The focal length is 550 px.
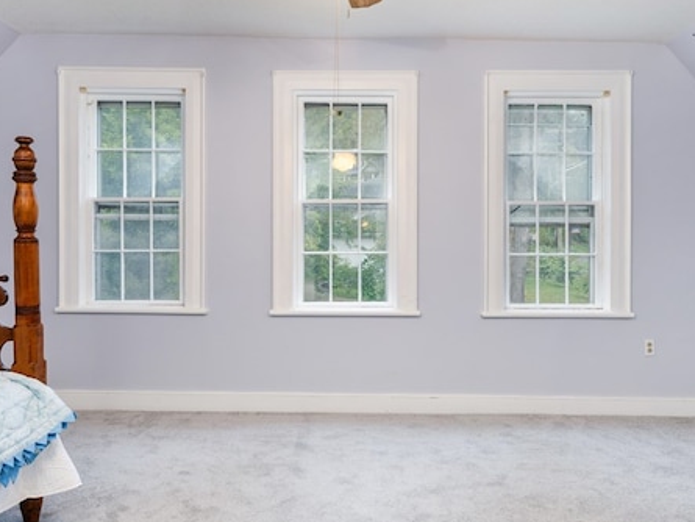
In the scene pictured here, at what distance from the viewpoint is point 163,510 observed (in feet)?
7.14

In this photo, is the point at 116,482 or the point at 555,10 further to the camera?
the point at 555,10

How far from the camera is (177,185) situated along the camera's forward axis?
12.1ft

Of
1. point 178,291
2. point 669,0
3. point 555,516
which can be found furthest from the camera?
point 178,291

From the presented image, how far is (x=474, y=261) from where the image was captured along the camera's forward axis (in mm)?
3617

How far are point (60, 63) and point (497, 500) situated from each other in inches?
142

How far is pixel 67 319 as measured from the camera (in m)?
3.57

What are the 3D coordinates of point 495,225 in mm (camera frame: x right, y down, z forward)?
(964, -226, 3615)

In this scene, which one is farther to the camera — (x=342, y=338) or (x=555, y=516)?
(x=342, y=338)

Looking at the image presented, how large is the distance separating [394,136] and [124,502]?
2611 mm

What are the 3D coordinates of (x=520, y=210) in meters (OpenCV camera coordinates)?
(1.16, -0.34, 3.73)

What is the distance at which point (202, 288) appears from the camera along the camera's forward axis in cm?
358

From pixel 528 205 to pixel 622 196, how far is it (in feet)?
1.90

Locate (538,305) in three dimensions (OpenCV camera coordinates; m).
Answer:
(1.27, 0.30, 3.71)

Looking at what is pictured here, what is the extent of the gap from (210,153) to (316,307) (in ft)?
4.00

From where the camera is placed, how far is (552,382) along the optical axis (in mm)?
3599

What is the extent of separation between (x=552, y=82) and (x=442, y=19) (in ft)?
2.80

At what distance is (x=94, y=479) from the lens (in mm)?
2473

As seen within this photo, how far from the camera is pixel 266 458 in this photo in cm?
275

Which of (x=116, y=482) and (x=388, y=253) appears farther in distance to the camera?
(x=388, y=253)

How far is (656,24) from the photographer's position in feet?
11.1

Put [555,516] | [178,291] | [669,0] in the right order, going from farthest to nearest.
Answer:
[178,291] → [669,0] → [555,516]

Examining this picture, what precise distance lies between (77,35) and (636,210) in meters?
3.78
